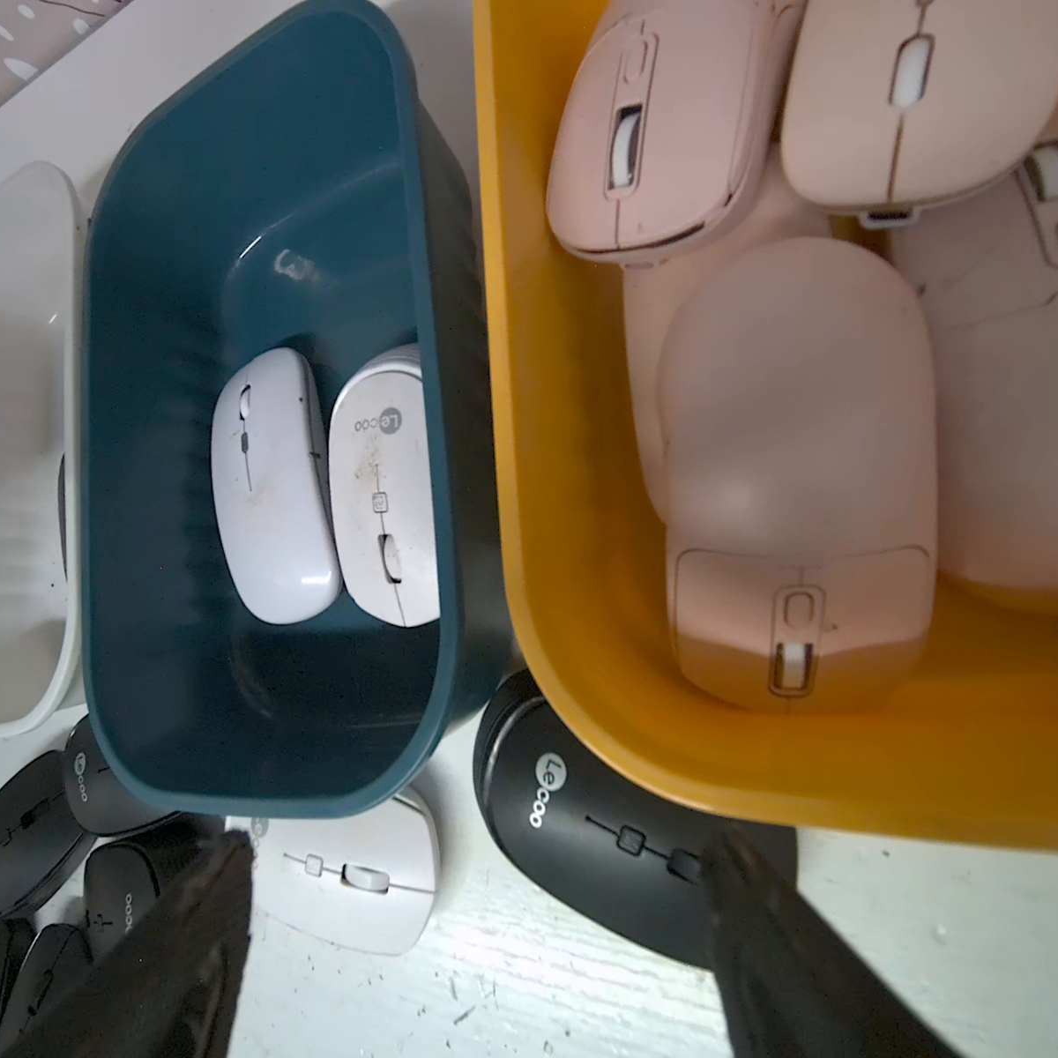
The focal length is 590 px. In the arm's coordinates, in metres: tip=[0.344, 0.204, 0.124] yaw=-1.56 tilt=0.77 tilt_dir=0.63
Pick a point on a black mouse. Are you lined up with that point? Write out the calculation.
Black mouse: pixel (23, 850)
Where the gripper would land if lowered straight down: (651, 738)
Error right in the picture ≈ -0.312 m
Error up in the picture ≈ -0.077 m
Picture right, in the arm's axes = (cos(yaw), sin(yaw)) = (cos(-1.56), sin(-1.56)) = (0.011, -1.000)
Picture up, in the arm's axes = (-sin(yaw), cos(yaw)) = (1.000, 0.011)
Move = error right × picture right + error up × picture up = -0.312 × (0.011, -1.000) + (-0.077) × (1.000, 0.011) = (-0.080, 0.311) m
Goal = tip + move = (0.344, 0.204) + (-0.080, 0.311) = (0.264, 0.515) m
Length of the move = √((-0.080)² + 0.311²) = 0.321 m
Lined up (within 0.02 m)? 0.321 ≥ 0.02, so no
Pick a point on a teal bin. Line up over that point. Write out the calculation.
Teal bin: pixel (282, 226)
Where the gripper would land if lowered straight down: (651, 738)
Error right in the picture ≈ -0.160 m
Error up in the picture ≈ 0.205 m
Picture right, in the arm's axes = (cos(yaw), sin(yaw)) = (cos(-1.56), sin(-1.56)) = (0.011, -1.000)
Picture up, in the arm's axes = (-sin(yaw), cos(yaw)) = (1.000, 0.011)
Move = error right × picture right + error up × picture up = -0.160 × (0.011, -1.000) + 0.205 × (1.000, 0.011) = (0.203, 0.162) m
Goal = tip + move = (0.344, 0.204) + (0.203, 0.162) = (0.547, 0.366) m
Length of the move = √(0.203² + 0.162²) = 0.260 m
Already lined up (within 0.02 m)? 0.260 ≥ 0.02, so no
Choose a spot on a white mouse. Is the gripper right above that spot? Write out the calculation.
White mouse: pixel (264, 443)
Where the gripper would land if lowered straight down: (651, 738)
Error right in the picture ≈ -0.145 m
Error up in the picture ≈ 0.101 m
Picture right, in the arm's axes = (cos(yaw), sin(yaw)) = (cos(-1.56), sin(-1.56)) = (0.011, -1.000)
Picture up, in the arm's axes = (-sin(yaw), cos(yaw)) = (1.000, 0.011)
Move = error right × picture right + error up × picture up = -0.145 × (0.011, -1.000) + 0.101 × (1.000, 0.011) = (0.099, 0.146) m
Goal = tip + move = (0.344, 0.204) + (0.099, 0.146) = (0.443, 0.350) m
Length of the move = √(0.099² + 0.146²) = 0.176 m
Lined up (within 0.02 m)? 0.176 ≥ 0.02, so no
